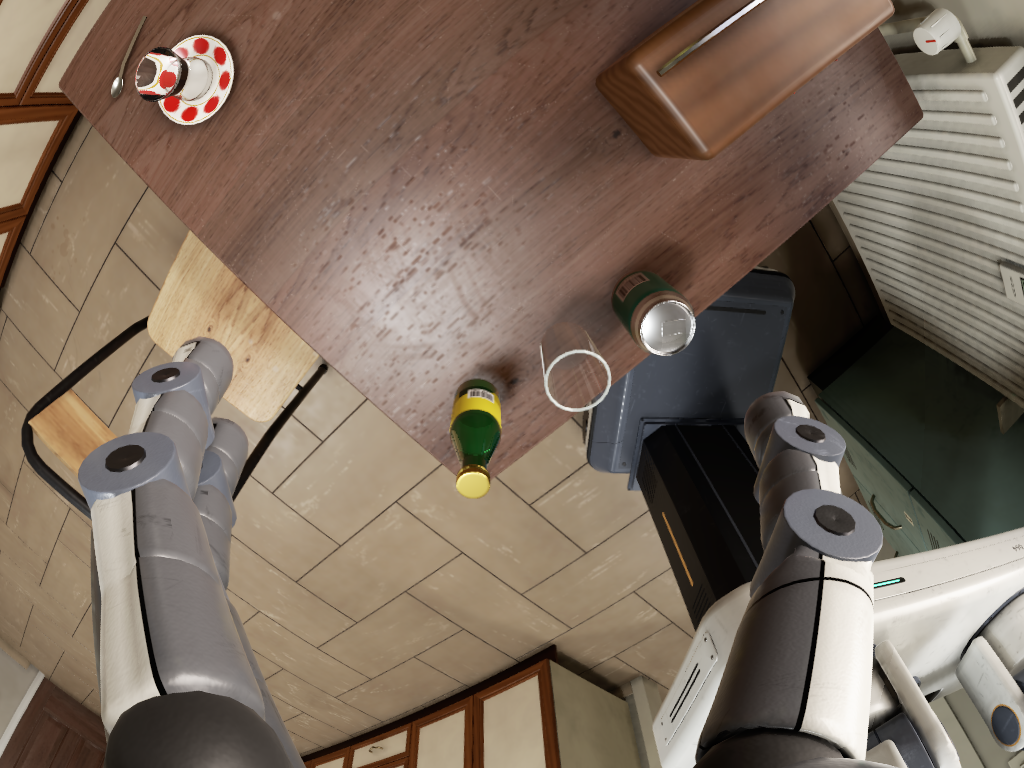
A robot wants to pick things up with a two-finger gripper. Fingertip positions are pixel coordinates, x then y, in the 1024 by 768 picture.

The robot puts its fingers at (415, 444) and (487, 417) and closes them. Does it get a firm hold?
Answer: No

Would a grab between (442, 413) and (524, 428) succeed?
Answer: No

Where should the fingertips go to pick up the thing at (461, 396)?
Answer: [[446, 458], [501, 460]]

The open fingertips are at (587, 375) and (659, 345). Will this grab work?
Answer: No

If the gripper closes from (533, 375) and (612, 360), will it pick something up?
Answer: Yes

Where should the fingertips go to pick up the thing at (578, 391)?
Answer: [[534, 382], [612, 354]]

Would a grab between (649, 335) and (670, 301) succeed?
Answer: No

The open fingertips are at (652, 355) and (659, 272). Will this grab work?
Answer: Yes

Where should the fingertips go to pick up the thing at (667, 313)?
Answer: [[624, 345], [688, 285]]

